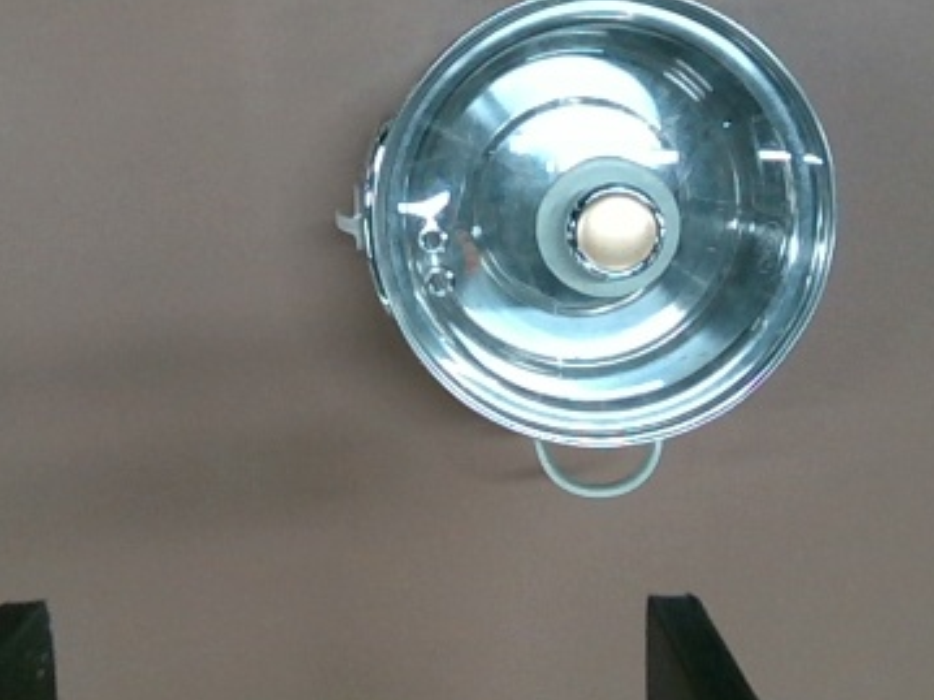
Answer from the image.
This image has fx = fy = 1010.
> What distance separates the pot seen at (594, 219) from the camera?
46.9 cm.
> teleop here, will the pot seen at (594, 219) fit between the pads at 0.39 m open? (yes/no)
Yes.
